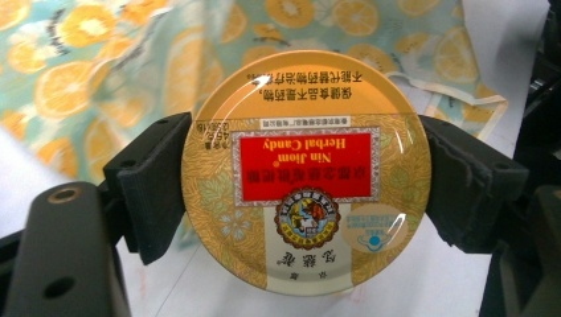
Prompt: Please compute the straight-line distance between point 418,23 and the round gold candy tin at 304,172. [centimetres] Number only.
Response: 26

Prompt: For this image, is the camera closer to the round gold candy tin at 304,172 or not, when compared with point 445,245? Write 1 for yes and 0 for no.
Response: 1

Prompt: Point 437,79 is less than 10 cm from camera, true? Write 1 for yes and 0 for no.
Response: 0

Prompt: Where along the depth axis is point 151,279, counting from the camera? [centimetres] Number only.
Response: 19

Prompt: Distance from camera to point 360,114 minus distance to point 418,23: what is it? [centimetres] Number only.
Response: -19

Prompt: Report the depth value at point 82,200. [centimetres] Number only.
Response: 6

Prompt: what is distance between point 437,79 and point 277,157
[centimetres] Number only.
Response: 25

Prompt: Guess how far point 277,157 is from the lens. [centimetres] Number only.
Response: 7

